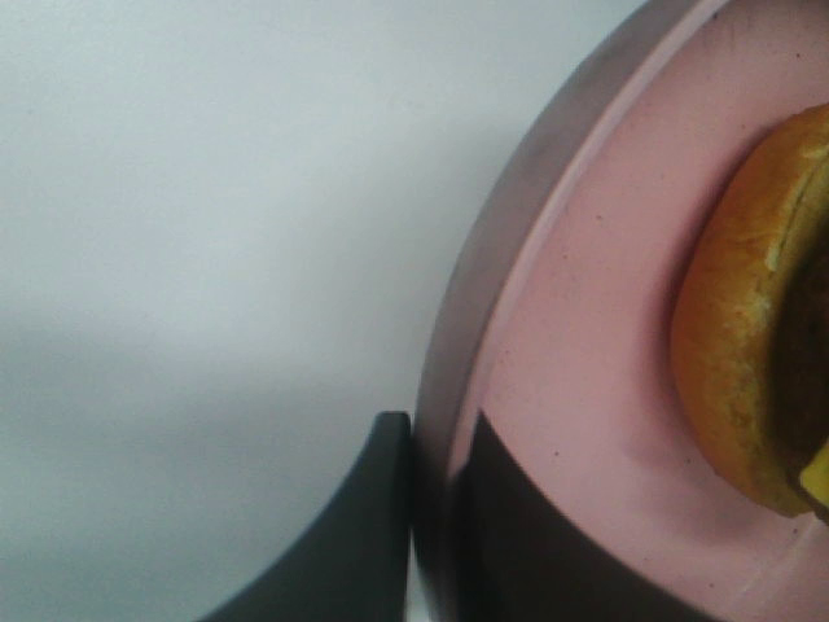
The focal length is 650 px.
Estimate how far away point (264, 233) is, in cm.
21.9
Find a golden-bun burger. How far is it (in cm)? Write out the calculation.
Location: (749, 327)
Opposite edges: (749, 156), (749, 496)
Span in the image = 496 - 156 = 340 px
Real span ≈ 7.3 cm
Distance from the camera = focal length · real span / span in the image = 650 · 7.3 / 340 = 14.0 cm
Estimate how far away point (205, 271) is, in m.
0.211
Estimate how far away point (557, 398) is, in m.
0.132
